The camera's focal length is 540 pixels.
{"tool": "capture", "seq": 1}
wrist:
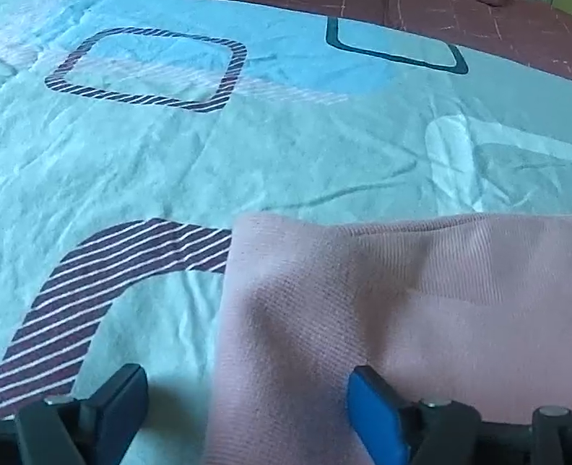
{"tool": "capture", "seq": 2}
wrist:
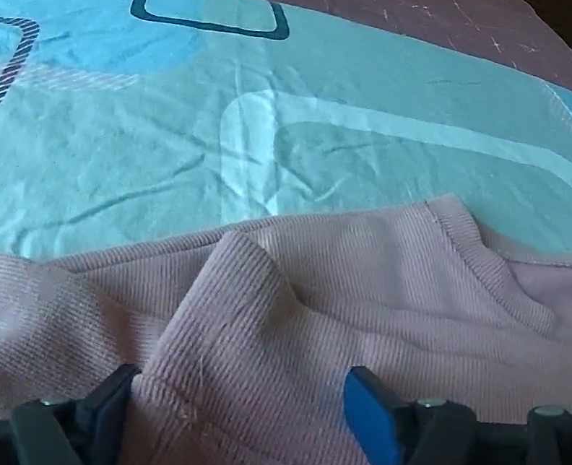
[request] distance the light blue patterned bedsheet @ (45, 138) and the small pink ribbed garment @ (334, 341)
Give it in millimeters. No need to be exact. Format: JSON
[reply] {"estimate_mm": 148}
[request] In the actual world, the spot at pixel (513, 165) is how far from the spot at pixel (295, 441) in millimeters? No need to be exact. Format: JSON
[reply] {"estimate_mm": 238}
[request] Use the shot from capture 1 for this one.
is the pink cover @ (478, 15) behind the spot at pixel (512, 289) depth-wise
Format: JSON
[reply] {"estimate": true}
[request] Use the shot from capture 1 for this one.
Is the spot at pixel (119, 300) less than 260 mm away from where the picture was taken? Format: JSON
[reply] {"estimate": true}
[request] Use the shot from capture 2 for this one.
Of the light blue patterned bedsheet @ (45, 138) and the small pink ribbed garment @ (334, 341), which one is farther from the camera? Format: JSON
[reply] {"estimate": "light blue patterned bedsheet"}
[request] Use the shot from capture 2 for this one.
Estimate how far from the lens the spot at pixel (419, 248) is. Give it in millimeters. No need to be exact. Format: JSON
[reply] {"estimate_mm": 215}
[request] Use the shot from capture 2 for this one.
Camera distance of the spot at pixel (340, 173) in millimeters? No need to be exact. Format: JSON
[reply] {"estimate_mm": 250}
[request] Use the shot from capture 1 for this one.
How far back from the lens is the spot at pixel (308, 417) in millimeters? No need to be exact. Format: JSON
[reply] {"estimate_mm": 140}
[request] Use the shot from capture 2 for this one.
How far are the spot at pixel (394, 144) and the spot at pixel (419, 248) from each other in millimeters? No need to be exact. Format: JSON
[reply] {"estimate_mm": 84}
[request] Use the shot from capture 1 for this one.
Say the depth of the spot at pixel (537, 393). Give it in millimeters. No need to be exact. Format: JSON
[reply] {"estimate_mm": 157}
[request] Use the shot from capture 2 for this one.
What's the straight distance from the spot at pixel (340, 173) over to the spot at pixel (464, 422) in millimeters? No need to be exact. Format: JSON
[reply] {"estimate_mm": 170}
